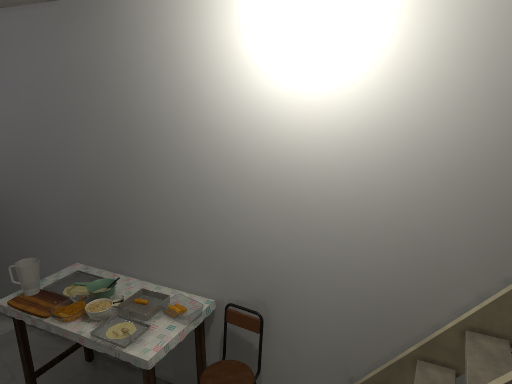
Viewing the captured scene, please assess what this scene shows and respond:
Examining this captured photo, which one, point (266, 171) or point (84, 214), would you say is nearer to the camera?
point (266, 171)

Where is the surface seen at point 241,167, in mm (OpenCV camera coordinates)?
(-75, -126, 2038)

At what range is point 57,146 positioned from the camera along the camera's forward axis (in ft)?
8.624

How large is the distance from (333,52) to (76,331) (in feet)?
6.093

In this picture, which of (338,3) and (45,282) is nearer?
(338,3)

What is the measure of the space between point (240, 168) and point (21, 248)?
84.49 inches

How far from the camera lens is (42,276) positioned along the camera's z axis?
3083 mm

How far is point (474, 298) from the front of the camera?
5.531ft

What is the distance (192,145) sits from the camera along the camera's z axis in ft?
7.022

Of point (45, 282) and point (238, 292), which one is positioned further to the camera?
point (45, 282)

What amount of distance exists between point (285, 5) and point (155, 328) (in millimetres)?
1697

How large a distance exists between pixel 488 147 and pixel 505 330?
0.722m

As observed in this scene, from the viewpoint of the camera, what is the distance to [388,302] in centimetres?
186.3

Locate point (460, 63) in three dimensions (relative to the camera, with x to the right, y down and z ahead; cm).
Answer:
(77.4, -48.7, 149.7)

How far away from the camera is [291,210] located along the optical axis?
197.1 cm

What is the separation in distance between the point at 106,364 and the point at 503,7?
312.6 centimetres

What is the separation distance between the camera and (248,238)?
2.128 metres

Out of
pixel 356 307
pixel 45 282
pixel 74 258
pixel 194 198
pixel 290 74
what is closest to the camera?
pixel 290 74

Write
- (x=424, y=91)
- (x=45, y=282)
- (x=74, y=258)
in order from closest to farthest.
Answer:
(x=424, y=91) < (x=45, y=282) < (x=74, y=258)

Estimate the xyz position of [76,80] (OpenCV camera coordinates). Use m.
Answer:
(-1.091, -0.678, 2.403)

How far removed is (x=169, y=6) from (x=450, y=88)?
138.2cm

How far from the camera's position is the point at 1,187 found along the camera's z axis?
9.945 ft

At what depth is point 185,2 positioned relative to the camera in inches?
76.61
